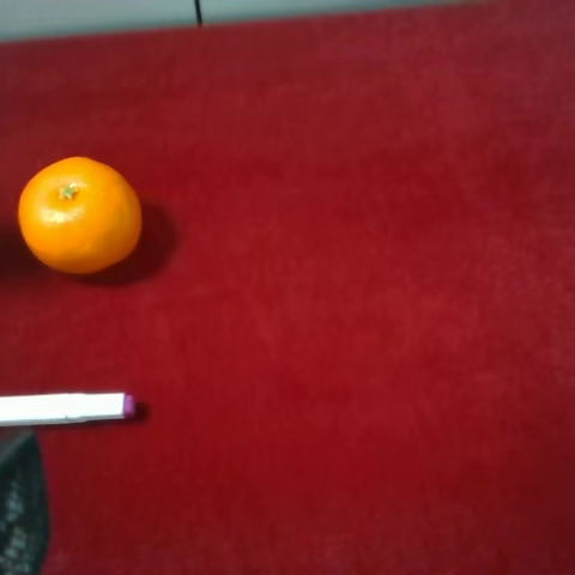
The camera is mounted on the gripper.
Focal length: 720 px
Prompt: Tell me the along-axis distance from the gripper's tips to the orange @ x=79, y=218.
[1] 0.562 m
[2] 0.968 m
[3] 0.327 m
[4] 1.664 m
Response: 3

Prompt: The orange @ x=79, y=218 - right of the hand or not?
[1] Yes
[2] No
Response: 2

